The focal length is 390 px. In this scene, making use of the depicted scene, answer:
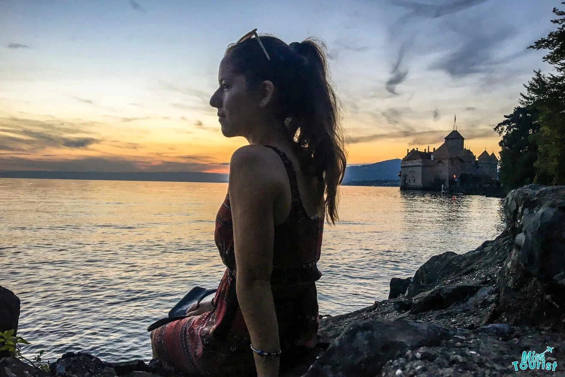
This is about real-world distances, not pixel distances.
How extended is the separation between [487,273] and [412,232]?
22.1 m

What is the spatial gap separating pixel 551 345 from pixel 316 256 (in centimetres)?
137

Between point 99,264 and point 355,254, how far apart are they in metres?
10.4

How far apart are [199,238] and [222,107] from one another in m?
22.0

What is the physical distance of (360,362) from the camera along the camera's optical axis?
196 cm

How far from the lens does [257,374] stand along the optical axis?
1.86 m

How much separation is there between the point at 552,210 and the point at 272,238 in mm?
1957

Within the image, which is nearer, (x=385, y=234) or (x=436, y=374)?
(x=436, y=374)

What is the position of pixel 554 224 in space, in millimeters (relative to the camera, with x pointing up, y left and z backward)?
(-228, -1718, -2494)

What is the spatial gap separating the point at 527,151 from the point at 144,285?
49.9 meters

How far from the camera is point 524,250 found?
8.76 ft

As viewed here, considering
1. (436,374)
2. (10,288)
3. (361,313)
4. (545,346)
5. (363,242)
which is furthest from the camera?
(363,242)

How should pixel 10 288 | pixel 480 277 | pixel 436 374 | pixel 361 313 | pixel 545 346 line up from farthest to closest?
1. pixel 10 288
2. pixel 361 313
3. pixel 480 277
4. pixel 545 346
5. pixel 436 374

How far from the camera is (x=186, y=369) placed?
2.49 m

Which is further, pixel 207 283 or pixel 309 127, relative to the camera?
pixel 207 283

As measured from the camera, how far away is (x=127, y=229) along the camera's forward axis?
90.4 feet

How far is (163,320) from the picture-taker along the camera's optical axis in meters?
2.84

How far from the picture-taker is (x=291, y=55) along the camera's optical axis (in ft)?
7.27

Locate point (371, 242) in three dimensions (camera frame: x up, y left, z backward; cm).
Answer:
(-296, -490, -2177)

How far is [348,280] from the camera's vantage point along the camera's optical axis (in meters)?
12.1

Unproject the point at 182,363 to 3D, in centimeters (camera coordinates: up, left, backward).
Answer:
(-112, 64, -252)

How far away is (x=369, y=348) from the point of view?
199 centimetres

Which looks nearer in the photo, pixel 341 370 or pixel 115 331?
pixel 341 370
